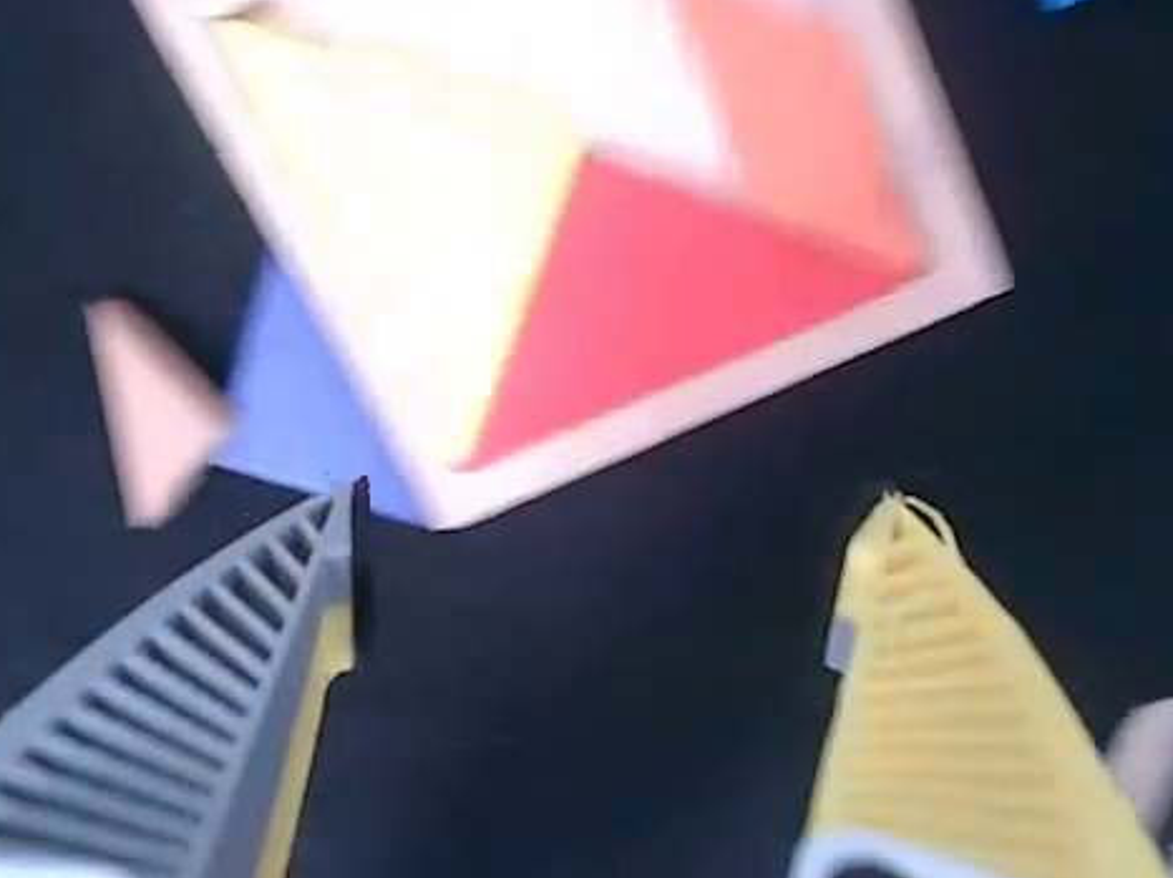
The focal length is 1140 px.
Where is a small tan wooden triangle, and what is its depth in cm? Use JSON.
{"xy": [162, 406], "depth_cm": 22.7}
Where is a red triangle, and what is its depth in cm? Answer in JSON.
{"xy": [665, 280], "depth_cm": 22.0}
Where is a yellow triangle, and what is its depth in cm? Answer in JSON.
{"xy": [426, 179], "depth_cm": 21.3}
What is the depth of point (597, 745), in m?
0.258
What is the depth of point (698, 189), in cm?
21.6
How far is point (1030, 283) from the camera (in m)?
0.226
